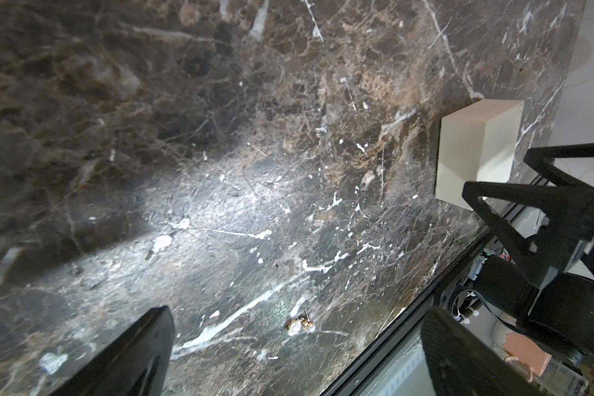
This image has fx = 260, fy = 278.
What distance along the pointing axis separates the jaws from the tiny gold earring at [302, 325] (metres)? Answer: 0.067
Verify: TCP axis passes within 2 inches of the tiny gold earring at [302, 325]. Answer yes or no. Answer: no
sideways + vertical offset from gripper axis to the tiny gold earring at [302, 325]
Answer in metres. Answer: right: 0.005 and down: 0.100
